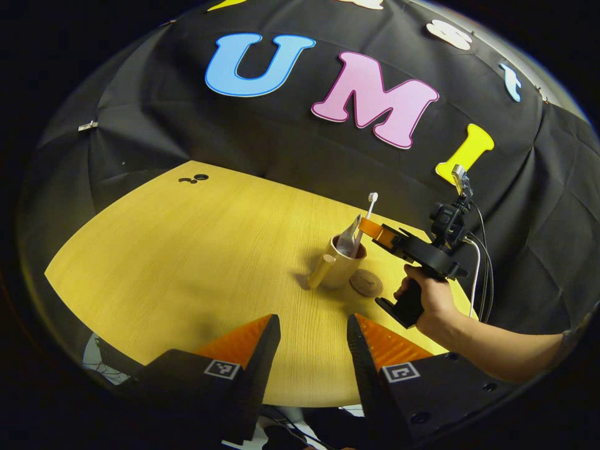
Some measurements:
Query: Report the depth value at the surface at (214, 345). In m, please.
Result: About 0.091 metres.
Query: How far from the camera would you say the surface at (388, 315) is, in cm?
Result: 36.2 centimetres, roughly.
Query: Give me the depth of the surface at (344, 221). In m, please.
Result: Its depth is about 0.652 metres.
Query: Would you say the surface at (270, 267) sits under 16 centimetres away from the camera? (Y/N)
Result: N
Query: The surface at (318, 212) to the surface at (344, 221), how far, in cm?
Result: approx 9.5 centimetres
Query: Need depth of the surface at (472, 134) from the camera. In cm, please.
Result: 45.0 centimetres or so.
